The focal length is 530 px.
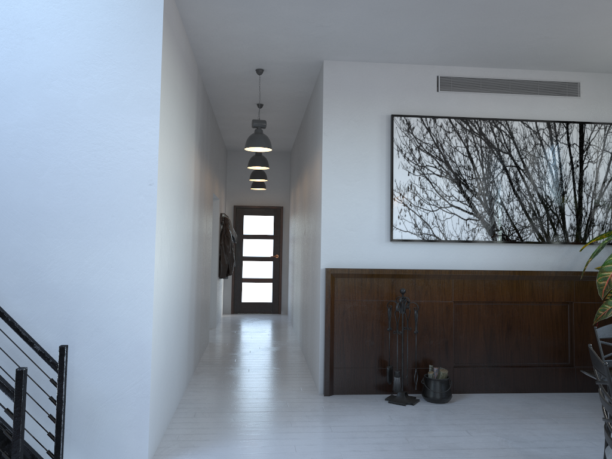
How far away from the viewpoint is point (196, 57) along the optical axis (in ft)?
17.5

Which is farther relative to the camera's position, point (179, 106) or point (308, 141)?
point (308, 141)

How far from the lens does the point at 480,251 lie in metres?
5.37

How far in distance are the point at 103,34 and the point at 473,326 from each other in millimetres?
4238

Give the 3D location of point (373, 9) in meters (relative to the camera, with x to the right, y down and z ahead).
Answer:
(0.53, -1.56, 4.16)

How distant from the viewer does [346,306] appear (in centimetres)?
518

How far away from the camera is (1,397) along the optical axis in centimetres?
337

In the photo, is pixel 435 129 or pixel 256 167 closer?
pixel 435 129

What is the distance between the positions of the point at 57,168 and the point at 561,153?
4729 millimetres

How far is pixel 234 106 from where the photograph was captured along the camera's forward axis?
7236 millimetres

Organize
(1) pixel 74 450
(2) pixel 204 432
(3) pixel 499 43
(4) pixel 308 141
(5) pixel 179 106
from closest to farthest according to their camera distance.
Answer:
1. (1) pixel 74 450
2. (2) pixel 204 432
3. (5) pixel 179 106
4. (3) pixel 499 43
5. (4) pixel 308 141

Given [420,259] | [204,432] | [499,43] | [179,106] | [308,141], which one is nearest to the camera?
[204,432]

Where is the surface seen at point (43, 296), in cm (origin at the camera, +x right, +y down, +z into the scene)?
(-170, 57, 343)

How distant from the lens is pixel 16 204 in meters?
3.46

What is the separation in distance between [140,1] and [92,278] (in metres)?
1.89

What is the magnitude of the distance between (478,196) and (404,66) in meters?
1.53

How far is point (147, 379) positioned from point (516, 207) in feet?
12.8

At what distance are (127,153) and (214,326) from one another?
5.87 meters

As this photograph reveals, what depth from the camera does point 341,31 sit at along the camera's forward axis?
4611 mm

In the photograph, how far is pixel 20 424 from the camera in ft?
8.41

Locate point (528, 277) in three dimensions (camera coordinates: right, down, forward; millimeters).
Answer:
(2245, 699, 5341)

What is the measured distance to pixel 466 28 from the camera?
452cm
